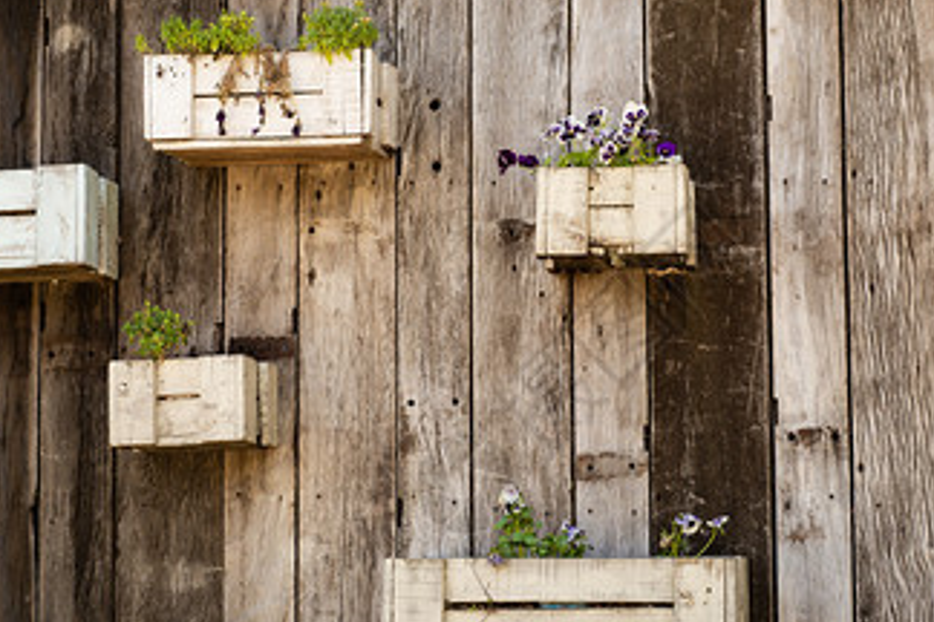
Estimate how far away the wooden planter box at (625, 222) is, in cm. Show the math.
Opposite edges: (533, 215), (696, 215)
True size ≈ 31.2 cm
Apparent size = 696 − 533 = 163 px
Focal length ≈ 1790 px
Depth = focal length × true size ÷ apparent size = 1790 × 31.2 ÷ 163 = 342.6 cm
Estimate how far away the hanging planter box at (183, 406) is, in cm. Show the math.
Opposite edges: (107, 402), (278, 400)
True size ≈ 34.0 cm
Apparent size = √((278 − 107)² + (402 − 400)²) = 171 px
Depth = focal length × true size ÷ apparent size = 1790 × 34.0 ÷ 171 = 355.9 cm
